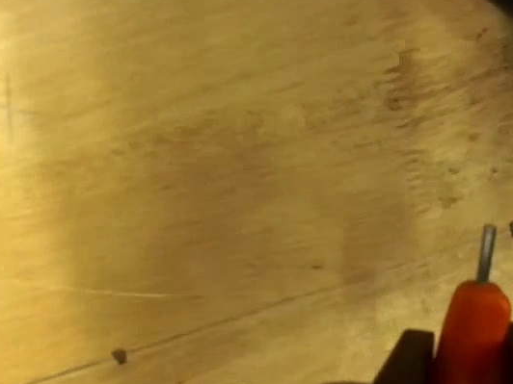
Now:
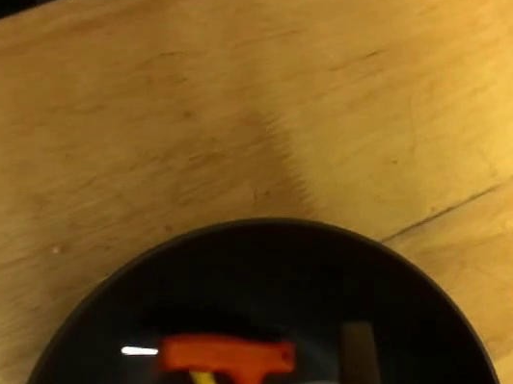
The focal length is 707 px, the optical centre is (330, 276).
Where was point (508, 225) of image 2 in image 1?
out of view
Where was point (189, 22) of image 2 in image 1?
out of view
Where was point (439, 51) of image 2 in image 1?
out of view
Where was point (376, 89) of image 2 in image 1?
out of view
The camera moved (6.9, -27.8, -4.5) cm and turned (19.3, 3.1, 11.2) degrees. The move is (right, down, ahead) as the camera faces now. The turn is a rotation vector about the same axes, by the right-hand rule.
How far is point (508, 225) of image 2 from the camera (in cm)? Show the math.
Match in image 1: out of view, so can't triangulate
Estimated depth ~ 33.3 cm
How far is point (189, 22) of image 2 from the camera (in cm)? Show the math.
Match in image 1: out of view, so can't triangulate
Estimated depth ~ 29.1 cm
